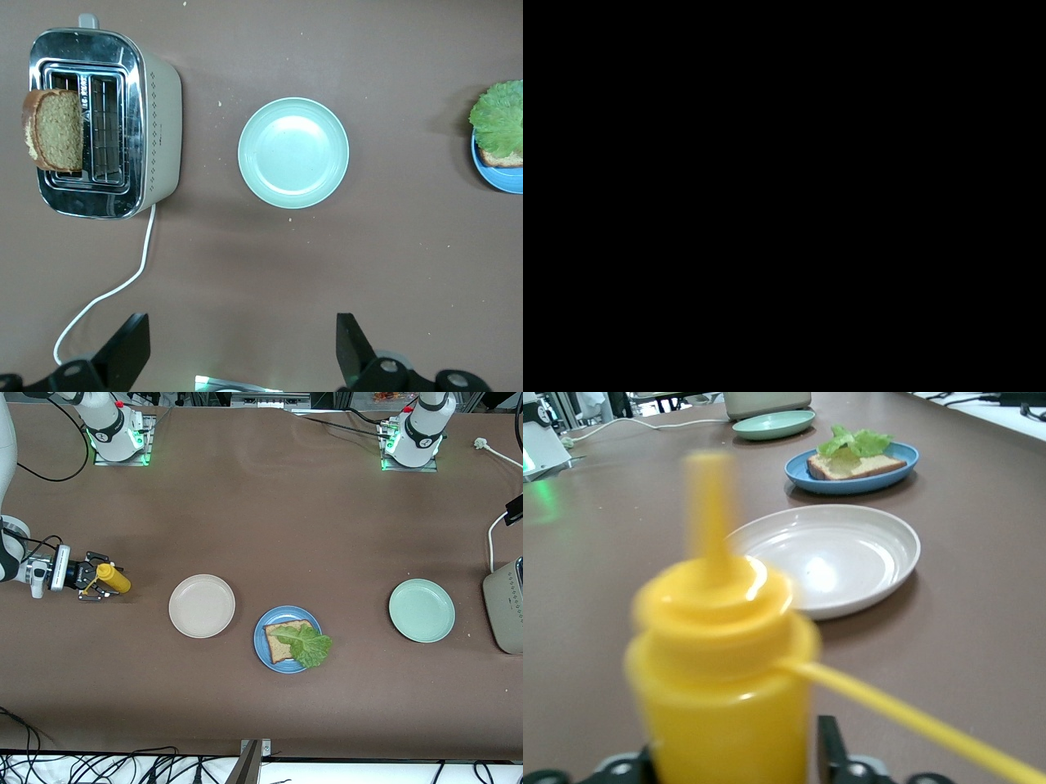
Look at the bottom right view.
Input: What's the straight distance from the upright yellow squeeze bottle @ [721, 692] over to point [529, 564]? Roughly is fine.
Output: 501 millimeters.
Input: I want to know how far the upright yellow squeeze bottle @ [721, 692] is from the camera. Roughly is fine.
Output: 105 millimeters.
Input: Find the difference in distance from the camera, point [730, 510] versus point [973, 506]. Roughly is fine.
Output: 95 millimeters.
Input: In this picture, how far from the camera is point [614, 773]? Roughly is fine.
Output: 109 millimeters.
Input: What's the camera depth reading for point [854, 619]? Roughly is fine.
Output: 311 millimeters.
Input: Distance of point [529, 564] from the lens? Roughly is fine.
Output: 490 millimeters.
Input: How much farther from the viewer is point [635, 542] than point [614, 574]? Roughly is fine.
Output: 66 millimeters.
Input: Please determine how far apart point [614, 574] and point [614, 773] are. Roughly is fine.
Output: 363 millimeters.
